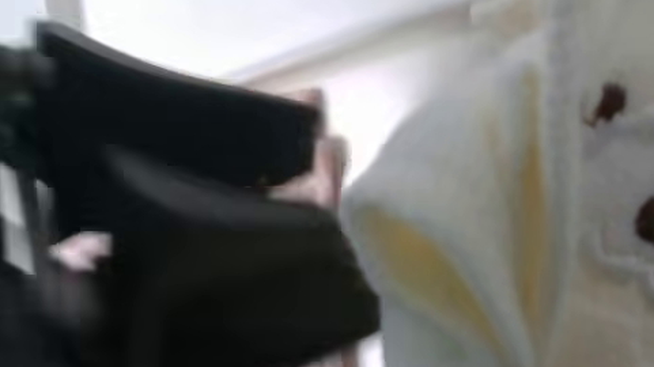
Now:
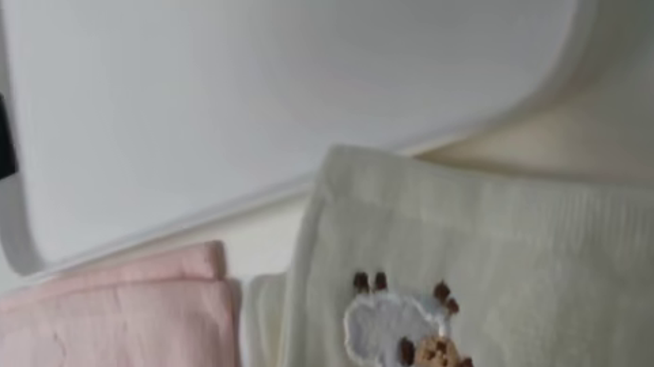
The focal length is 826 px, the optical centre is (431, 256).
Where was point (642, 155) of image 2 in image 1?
out of view
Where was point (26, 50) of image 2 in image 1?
out of view
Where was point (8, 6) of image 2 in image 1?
out of view
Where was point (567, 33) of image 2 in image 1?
out of view
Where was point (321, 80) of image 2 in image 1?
out of view
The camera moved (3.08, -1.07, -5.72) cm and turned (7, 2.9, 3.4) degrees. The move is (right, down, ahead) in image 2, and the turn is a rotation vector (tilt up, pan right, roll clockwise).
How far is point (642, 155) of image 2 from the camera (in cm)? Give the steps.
In image 1: out of view, so can't triangulate
Estimated depth ~ 20.0 cm
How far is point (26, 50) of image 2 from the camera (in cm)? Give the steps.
In image 1: out of view, so can't triangulate
Estimated depth ~ 40.8 cm
